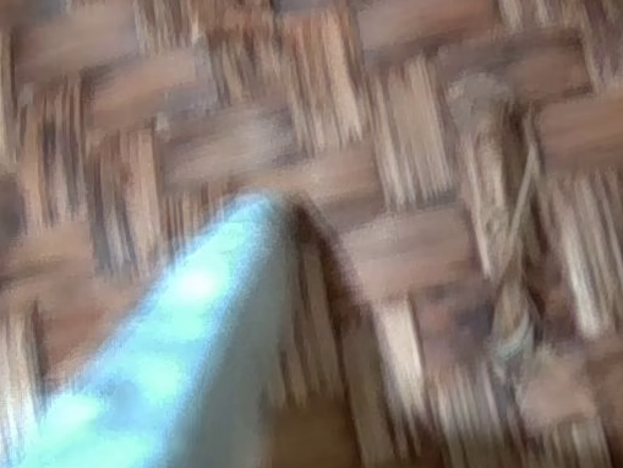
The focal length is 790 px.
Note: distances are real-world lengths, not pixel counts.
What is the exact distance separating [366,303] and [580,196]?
0.131 feet

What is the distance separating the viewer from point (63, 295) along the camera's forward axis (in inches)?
5.90

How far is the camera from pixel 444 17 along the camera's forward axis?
0.137 m

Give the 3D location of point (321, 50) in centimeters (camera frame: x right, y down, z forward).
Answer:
(0.2, -3.2, 14.3)

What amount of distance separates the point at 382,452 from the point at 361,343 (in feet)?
0.059

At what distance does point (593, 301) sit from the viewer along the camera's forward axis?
12.3cm

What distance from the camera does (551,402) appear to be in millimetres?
123

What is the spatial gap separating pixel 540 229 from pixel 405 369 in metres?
0.032

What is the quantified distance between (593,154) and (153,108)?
78 millimetres

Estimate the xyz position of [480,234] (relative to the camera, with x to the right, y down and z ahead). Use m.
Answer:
(0.028, 0.000, 0.129)

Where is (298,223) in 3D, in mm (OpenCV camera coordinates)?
(-2, -2, 138)

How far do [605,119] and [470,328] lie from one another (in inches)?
1.66

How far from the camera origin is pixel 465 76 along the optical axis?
13.4 centimetres

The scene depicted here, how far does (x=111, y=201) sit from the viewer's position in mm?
150

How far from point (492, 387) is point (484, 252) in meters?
0.022

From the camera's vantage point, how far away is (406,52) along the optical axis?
0.138 m

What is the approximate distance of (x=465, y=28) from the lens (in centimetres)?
13.6

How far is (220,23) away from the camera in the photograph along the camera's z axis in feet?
0.490
